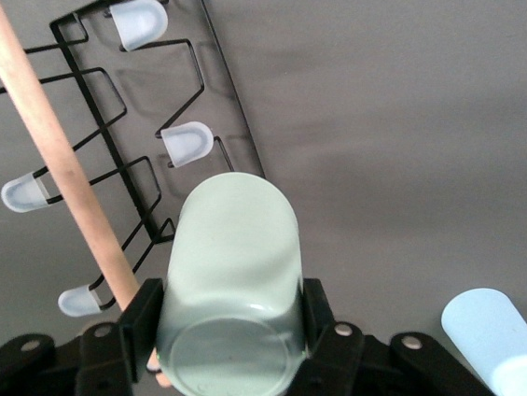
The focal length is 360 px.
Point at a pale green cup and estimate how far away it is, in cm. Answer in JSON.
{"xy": [230, 332], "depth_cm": 12.1}
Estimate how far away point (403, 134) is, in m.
0.330
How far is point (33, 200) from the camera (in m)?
0.199
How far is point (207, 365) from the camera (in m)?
0.126
